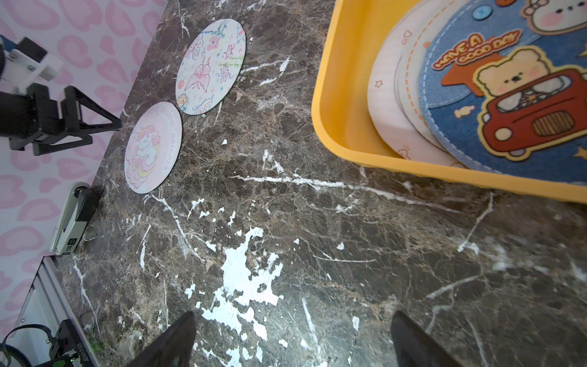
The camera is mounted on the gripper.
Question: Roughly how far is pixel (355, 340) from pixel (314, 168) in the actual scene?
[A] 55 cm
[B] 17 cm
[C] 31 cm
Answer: B

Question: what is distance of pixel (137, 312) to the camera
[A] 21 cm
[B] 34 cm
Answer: B

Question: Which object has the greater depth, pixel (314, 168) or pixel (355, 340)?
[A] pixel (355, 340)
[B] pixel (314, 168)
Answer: B

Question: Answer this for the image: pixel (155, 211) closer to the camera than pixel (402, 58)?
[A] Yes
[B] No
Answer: B

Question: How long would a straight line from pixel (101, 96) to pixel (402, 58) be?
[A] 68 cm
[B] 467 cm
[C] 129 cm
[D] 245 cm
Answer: A

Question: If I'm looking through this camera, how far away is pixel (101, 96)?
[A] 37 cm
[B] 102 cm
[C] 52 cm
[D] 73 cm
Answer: C

